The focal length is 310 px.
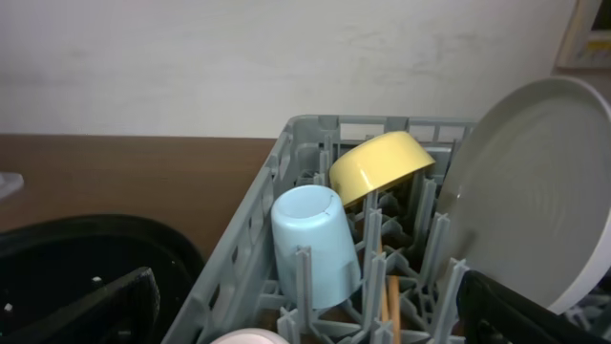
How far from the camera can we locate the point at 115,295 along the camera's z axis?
0.076 meters

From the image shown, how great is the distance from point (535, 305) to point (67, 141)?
826mm

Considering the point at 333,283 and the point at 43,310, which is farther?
the point at 43,310

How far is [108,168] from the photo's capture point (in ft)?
1.810

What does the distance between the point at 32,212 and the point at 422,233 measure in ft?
1.726

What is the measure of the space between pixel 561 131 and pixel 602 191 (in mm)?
59

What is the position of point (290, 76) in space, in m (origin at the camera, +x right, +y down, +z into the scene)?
(-0.023, -0.177, 0.584)

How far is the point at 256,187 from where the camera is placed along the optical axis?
0.941 feet

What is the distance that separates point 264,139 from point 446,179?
38.8cm

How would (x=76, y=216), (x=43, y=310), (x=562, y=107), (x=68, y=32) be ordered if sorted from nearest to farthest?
(x=562, y=107)
(x=43, y=310)
(x=76, y=216)
(x=68, y=32)

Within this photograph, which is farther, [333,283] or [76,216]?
[76,216]

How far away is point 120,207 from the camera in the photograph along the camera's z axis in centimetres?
44.3

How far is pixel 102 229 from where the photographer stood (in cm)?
38.3

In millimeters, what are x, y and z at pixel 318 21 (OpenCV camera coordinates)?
(27, -258, 533)

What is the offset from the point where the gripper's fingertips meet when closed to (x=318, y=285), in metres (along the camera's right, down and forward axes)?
(0.013, 0.057, 0.153)

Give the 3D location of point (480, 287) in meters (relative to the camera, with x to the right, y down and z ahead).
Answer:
(0.048, 0.032, 0.084)

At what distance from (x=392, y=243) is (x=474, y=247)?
88mm

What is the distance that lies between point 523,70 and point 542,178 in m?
0.407

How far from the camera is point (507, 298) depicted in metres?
0.074

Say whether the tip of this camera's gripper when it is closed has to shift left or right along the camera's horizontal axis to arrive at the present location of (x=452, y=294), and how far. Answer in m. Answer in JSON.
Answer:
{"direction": "right", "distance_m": 0.106}

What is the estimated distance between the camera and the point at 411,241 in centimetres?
33.9

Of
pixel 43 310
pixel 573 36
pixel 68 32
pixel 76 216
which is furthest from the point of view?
pixel 68 32

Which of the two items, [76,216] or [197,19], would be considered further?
[197,19]

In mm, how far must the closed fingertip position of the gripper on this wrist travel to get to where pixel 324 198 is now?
157

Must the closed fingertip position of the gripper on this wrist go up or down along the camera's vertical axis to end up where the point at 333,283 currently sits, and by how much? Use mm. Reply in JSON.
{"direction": "down", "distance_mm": 57}

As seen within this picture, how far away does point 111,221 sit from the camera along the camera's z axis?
385 millimetres

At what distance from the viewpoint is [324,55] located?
55.9 cm
